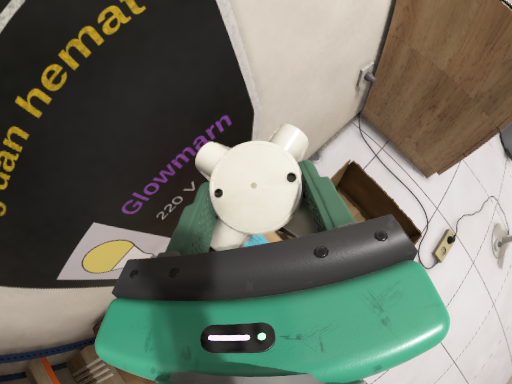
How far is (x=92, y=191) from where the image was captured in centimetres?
22.7

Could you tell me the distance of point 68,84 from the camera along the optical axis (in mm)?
114

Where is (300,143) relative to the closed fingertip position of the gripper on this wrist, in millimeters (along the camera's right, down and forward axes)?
(31, -27, -15)

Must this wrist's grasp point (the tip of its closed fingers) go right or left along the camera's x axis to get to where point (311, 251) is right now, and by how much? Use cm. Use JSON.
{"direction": "right", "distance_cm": 1.6}

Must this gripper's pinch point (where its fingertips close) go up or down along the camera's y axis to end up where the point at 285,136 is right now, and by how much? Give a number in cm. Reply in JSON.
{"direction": "up", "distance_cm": 3.2}

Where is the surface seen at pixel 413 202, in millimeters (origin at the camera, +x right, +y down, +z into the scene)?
(698, 47, 700)

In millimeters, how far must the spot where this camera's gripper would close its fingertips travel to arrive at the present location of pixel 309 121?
495

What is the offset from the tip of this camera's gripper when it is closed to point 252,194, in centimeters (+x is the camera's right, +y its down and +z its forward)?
(-0.3, 0.9, -2.2)

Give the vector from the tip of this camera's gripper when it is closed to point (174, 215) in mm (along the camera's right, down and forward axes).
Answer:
(-190, 62, 286)

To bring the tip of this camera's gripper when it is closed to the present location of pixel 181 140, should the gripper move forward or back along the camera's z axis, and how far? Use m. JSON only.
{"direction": "forward", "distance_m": 0.141}

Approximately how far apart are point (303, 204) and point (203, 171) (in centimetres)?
7.8

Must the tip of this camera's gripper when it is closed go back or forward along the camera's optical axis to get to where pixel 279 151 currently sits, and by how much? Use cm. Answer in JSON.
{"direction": "back", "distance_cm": 2.0}

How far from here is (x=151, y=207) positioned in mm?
358

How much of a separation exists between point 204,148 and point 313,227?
96 mm

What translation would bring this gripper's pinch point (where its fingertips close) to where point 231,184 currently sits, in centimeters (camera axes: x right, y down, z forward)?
(-1.7, 0.2, -1.8)

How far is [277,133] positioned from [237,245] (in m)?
0.09

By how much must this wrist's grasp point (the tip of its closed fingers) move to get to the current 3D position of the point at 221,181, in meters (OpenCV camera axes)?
(-0.024, 0.000, -0.016)

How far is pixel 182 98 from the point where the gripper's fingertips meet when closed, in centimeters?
17.5

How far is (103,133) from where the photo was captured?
18.7cm

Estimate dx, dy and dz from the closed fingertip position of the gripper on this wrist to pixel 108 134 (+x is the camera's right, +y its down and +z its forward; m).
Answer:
(-0.181, -0.063, 0.041)
